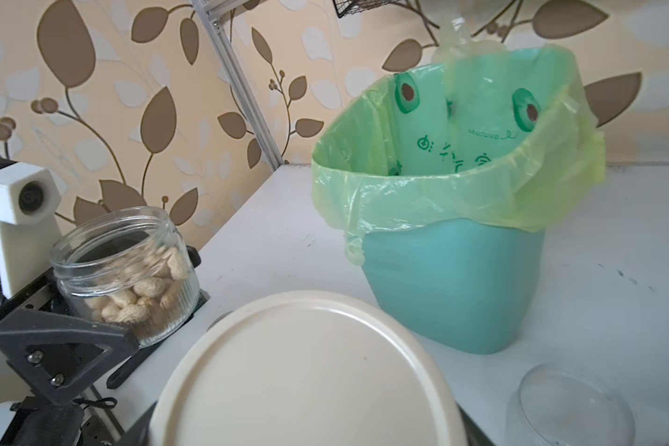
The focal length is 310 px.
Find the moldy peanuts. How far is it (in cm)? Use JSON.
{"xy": [141, 289], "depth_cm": 19.8}
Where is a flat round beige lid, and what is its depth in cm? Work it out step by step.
Position in the image: (304, 412)
Endpoints: (156, 408), (456, 408)
Span in the image = 456 − 156 = 300 px
Real span ≈ 8.1 cm
Depth = focal length × real span / span in the image = 310 × 8.1 / 300 = 8.4 cm
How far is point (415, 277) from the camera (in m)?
0.33
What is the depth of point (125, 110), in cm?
70.9
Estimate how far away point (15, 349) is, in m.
0.19
